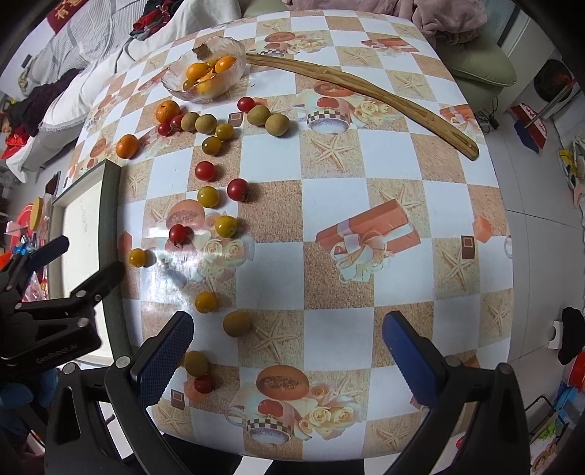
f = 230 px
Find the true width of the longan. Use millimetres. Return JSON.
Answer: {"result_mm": 26}
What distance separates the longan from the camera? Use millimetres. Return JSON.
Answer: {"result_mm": 192}
